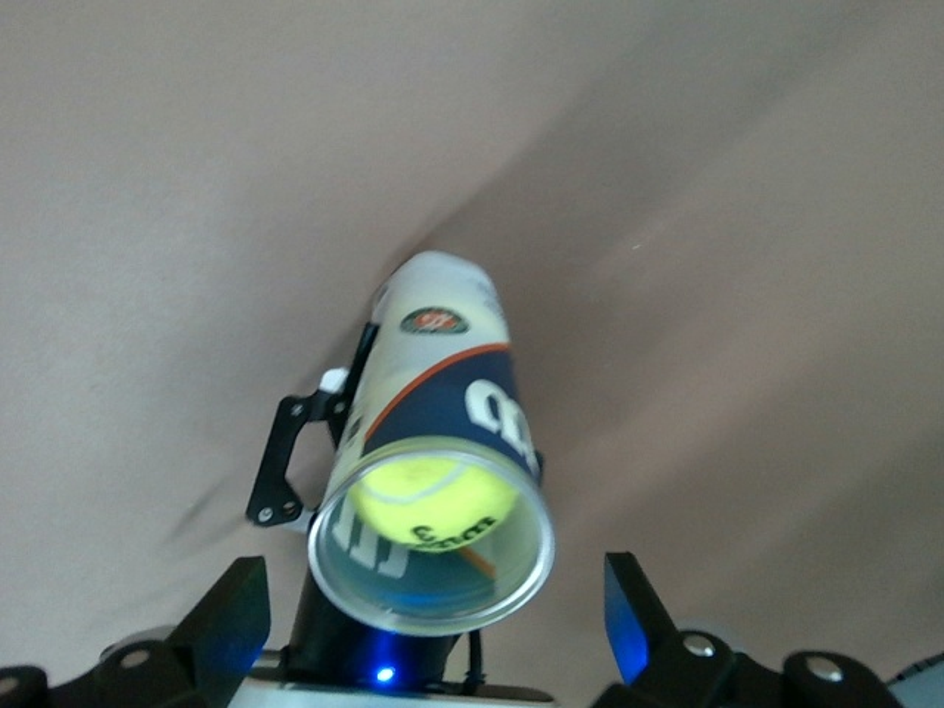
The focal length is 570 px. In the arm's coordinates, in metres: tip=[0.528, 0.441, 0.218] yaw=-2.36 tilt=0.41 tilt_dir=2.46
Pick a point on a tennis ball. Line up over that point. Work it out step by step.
Tennis ball: at (434, 505)
Going straight down, the gripper lands at: (437, 509)
Error right in the picture ~ -0.001 m
Error up in the picture ~ 0.002 m
Picture right, in the arm's axes = (cos(yaw), sin(yaw)) = (cos(-2.36), sin(-2.36)) = (-0.710, -0.704)
Picture up, in the arm's axes = (-sin(yaw), cos(yaw)) = (0.704, -0.710)
Move = error right * picture right + error up * picture up = -0.001 * (-0.710, -0.704) + 0.002 * (0.704, -0.710) = (0.002, -0.001) m
New position = tip + move = (0.528, 0.441) + (0.002, -0.001) = (0.530, 0.440) m
Distance to move = sqrt(0.002**2 + (-0.001)**2) = 0.002 m
Lined up already (within 0.02 m)? 0.002 < 0.02, so yes
